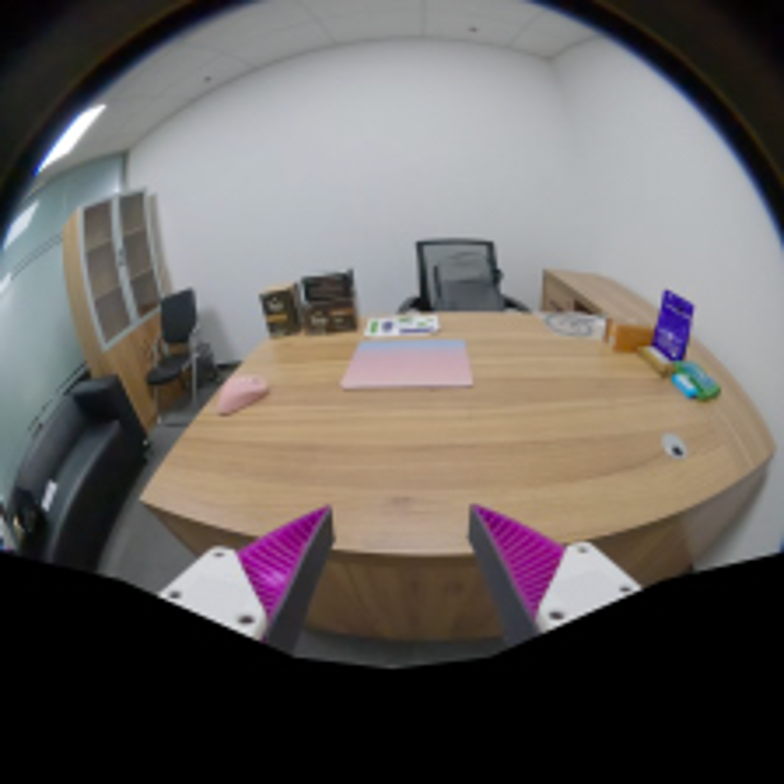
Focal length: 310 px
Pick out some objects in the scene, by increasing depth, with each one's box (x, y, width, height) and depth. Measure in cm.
- pink mouse pad: [217, 374, 53, 42]; 57.6 cm
- orange box: [606, 318, 48, 36]; 62.9 cm
- pink mouse pad: [343, 340, 129, 48]; 68.2 cm
- black box: [301, 270, 53, 34]; 80.6 cm
- black box: [259, 284, 42, 56]; 83.5 cm
- black box: [301, 298, 56, 38]; 83.7 cm
- black chair: [399, 238, 129, 74]; 144.0 cm
- black chair: [147, 290, 53, 134]; 195.9 cm

